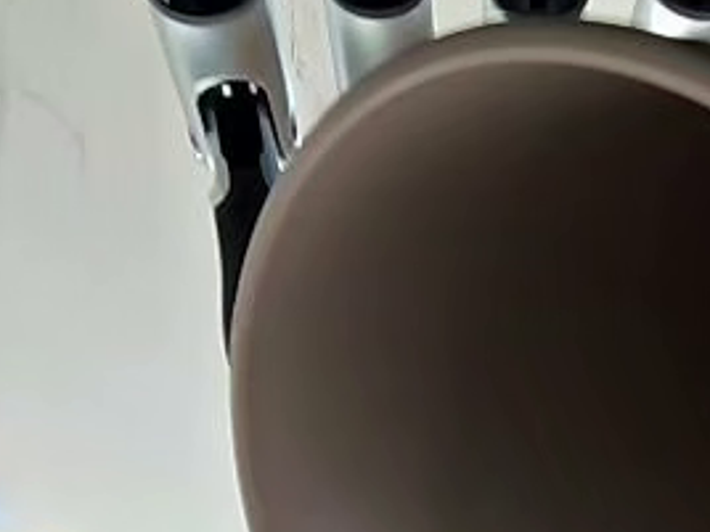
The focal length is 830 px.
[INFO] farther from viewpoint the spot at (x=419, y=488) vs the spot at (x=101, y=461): spot at (x=101, y=461)
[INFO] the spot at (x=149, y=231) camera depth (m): 0.731
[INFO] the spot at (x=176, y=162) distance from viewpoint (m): 0.746
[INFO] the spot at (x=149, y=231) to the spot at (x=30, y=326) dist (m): 0.116
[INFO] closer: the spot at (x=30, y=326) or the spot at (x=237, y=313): spot at (x=237, y=313)
